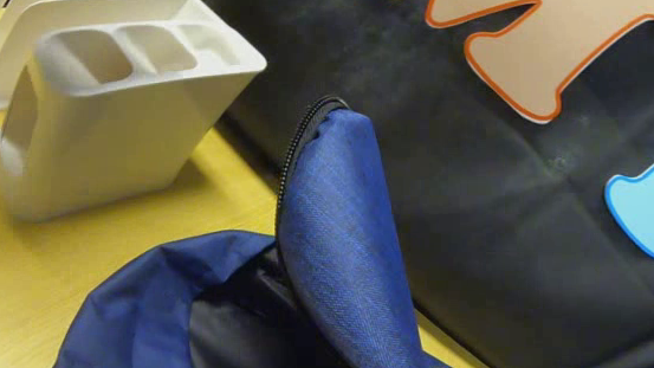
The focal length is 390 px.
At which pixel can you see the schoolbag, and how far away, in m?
[169,361], 0.189 m

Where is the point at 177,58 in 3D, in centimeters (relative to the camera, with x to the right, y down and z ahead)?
(-14.2, -12.8, 31.4)

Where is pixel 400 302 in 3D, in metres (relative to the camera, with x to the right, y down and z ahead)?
(0.022, 0.042, 0.111)

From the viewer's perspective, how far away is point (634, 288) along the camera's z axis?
389 millimetres

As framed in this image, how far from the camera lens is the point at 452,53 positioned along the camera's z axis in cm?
40.9

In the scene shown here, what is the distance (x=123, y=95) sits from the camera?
0.229 m

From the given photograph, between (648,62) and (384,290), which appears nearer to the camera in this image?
(384,290)

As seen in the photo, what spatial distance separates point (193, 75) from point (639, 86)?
1.550 feet

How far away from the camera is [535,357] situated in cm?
48.3

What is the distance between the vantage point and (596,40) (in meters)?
0.330

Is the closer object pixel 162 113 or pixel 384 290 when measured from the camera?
pixel 384 290

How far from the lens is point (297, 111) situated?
1.689 ft

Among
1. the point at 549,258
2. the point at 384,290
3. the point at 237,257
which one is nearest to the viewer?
the point at 384,290

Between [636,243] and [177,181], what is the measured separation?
1.961 feet

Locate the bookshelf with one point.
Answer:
(105, 91)

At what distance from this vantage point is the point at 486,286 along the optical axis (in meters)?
0.477

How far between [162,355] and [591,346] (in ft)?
1.951

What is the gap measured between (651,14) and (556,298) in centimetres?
46.3

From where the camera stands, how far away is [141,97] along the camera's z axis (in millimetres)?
248
